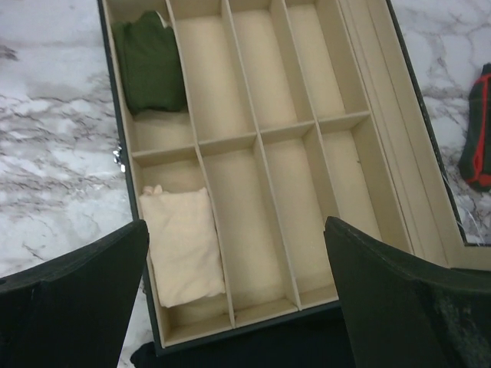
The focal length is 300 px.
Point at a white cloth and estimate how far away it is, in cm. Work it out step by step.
Location: (185, 251)
Edges: (173, 193), (193, 300)
Span in pixels = sqrt((193 - 173)^2 + (300 - 193)^2) = 109 px
Actual span ≈ 9.0 cm
Distance from the camera = focal length * actual span / span in pixels = 300 * 9.0 / 109 = 24.8 cm
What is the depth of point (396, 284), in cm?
7.8
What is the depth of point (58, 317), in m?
0.078
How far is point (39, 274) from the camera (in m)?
0.082
